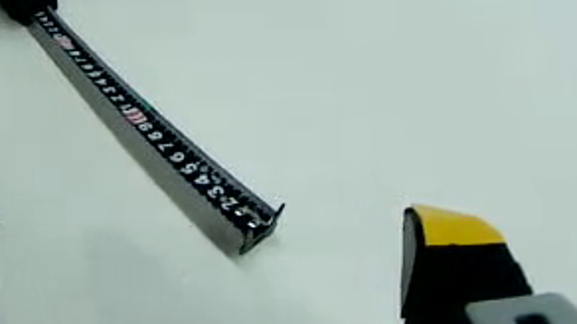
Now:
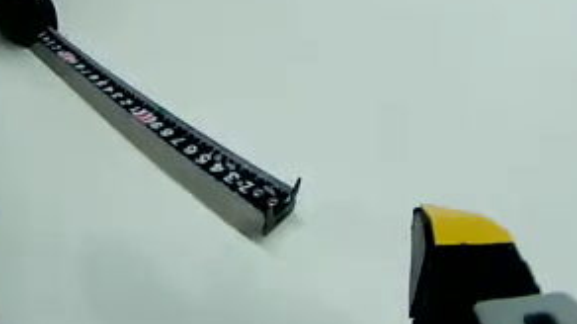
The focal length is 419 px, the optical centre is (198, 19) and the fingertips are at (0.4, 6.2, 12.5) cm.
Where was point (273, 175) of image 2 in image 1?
[258, 196]
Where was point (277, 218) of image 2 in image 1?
[256, 239]
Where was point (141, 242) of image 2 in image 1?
[119, 246]
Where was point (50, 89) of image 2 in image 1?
[42, 74]
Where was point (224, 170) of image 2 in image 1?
[209, 183]
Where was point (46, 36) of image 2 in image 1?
[44, 16]
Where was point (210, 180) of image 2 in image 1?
[193, 192]
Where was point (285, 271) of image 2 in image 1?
[262, 291]
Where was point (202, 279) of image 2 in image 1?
[182, 291]
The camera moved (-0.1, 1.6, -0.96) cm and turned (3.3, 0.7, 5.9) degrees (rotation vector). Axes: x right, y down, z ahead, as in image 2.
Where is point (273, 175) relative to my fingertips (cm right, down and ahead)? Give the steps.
Same point in image 1: (258, 196)
Lens distortion: noticeable, but triangulation still works here
Corrected for the turn = (258, 196) rotated by (-3.3, -0.7, -5.9) degrees = (274, 218)
Disparity in y = 218 - 175 = 43 px
Pixels from centre = 218 - 19 = 199 px
Depth = (focal length * move down - pixels from centre * move ahead) / disparity = (419 * 1.6 - 199 * (-0.96)) / 43 = (670.4 - (-191.04)) / 43 = 861.44 / 43 = 20.0 cm
Right of the camera ~ 3.8 cm
Down from the camera ~ 7.9 cm
Offset = (right, down, depth) - fingertips = (3.8, 7.9, 20.0) - (0.4, 6.2, 12.5) = (3.4, 1.7, 7.5) cm
Between the fingers? no
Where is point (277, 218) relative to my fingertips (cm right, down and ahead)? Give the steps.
Same point in image 1: (256, 239)
Lens distortion: too large to triangulate
Depth by eye ~ 17.8 cm
Right of the camera ~ 3.7 cm
Down from the camera ~ 9.3 cm
Offset = (right, down, depth) - fingertips = (3.7, 9.3, 17.8) - (0.4, 6.2, 12.5) = (3.3, 3.1, 5.3) cm
Between the fingers? no
